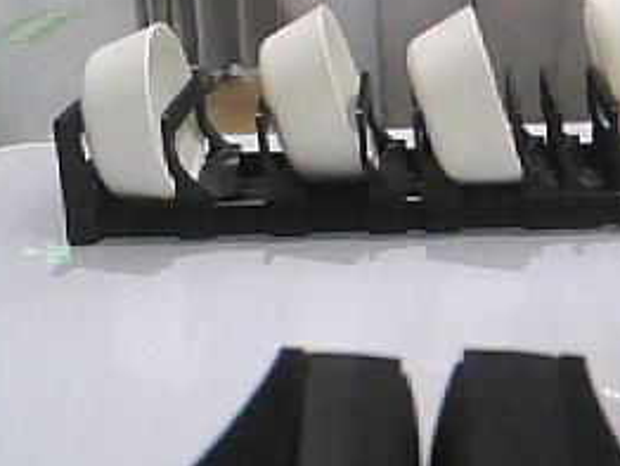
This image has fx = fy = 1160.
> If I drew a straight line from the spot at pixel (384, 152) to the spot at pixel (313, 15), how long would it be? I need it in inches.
Around 4.1 inches.
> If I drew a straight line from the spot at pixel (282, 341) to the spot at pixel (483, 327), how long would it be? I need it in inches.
Around 4.0 inches.
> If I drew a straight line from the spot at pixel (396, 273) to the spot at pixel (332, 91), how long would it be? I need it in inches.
Around 4.7 inches.
